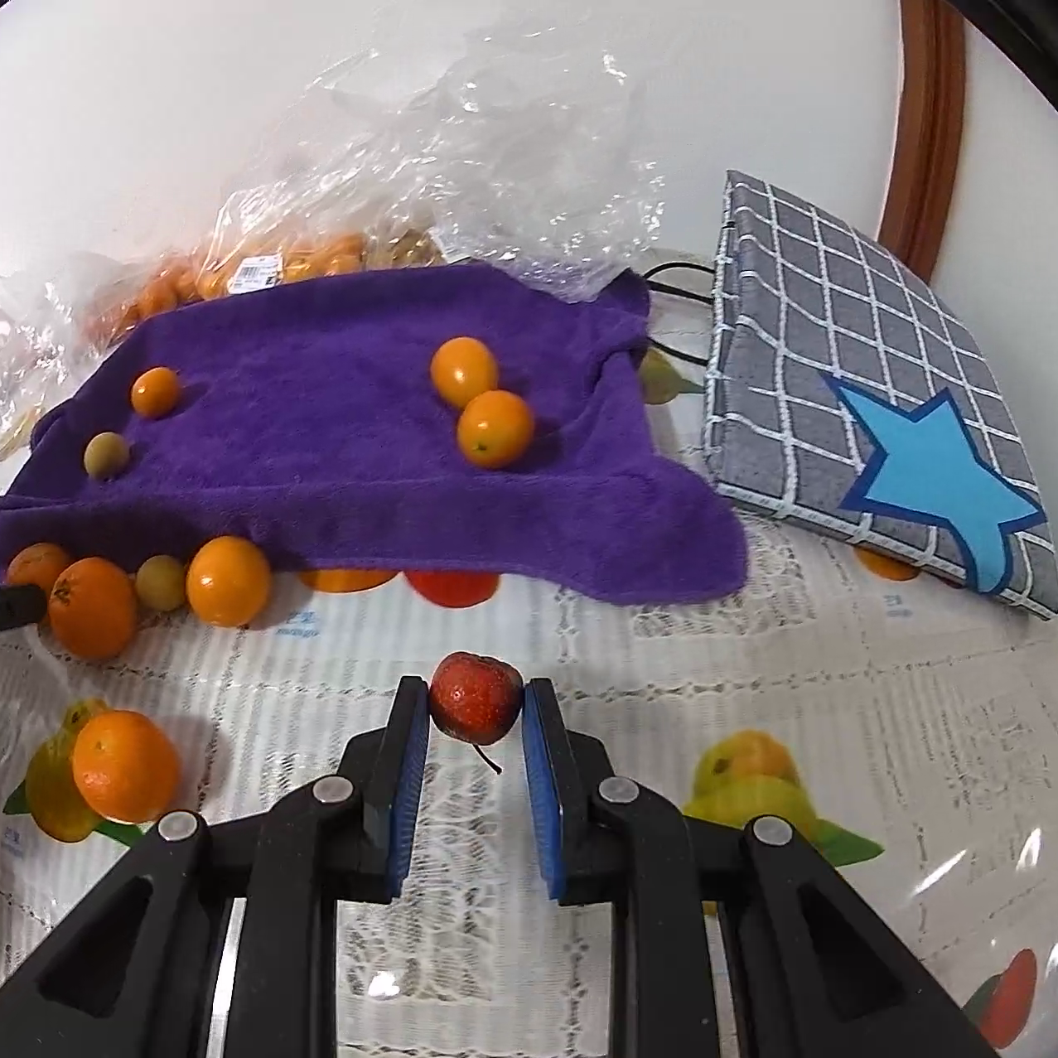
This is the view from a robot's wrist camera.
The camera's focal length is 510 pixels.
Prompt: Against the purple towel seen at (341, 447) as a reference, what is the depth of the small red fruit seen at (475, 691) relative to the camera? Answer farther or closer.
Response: closer

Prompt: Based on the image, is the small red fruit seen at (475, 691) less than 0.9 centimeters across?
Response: no

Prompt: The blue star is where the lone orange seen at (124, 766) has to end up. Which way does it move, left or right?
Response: right

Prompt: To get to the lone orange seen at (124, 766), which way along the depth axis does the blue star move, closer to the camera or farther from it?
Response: closer

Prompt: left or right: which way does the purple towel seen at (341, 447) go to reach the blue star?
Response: right

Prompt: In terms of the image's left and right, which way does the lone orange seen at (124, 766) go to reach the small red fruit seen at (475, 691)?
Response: right

